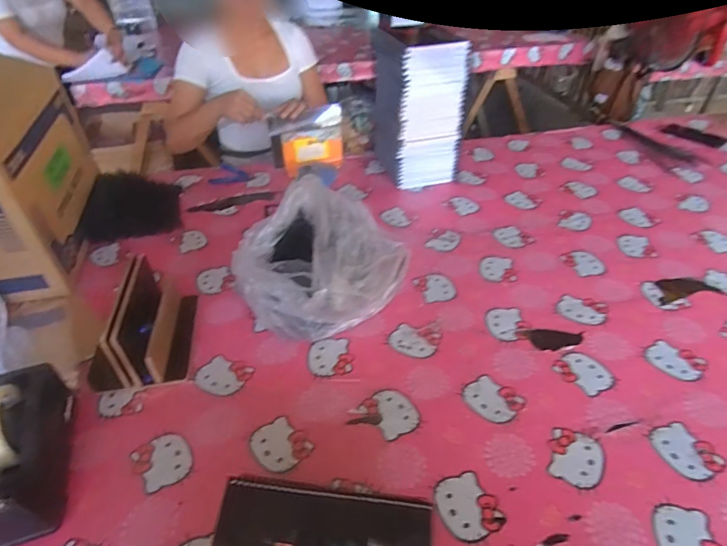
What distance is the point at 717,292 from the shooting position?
2.869ft

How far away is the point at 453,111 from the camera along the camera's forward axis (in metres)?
1.109

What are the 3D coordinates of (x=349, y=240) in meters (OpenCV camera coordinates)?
(-0.023, -0.053, 0.733)

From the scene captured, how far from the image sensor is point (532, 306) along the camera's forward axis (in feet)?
2.764

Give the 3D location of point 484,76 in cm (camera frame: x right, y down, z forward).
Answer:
(67.6, -109.1, 250.9)

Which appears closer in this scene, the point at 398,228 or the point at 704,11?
the point at 398,228

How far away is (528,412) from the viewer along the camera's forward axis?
668mm

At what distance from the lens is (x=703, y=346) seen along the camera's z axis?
76.8 cm

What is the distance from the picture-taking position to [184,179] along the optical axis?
4.064ft

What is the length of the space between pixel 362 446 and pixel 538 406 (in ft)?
0.885

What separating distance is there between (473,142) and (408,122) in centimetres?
39.7

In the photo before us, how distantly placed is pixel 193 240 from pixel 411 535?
0.801m

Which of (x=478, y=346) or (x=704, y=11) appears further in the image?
(x=704, y=11)

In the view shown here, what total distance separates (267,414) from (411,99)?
76.8 cm

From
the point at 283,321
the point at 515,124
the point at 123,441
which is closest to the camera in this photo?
the point at 123,441

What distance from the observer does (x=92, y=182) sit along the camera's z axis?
1.078 meters

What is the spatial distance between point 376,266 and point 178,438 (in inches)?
15.39

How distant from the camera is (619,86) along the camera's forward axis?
2235 millimetres

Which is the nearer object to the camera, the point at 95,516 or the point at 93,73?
the point at 95,516

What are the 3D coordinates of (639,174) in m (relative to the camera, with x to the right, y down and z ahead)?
(0.770, -0.276, 1.257)

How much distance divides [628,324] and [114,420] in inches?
33.90

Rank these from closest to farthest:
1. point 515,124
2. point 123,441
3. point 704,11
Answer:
1. point 123,441
2. point 704,11
3. point 515,124

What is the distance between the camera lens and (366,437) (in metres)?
0.642
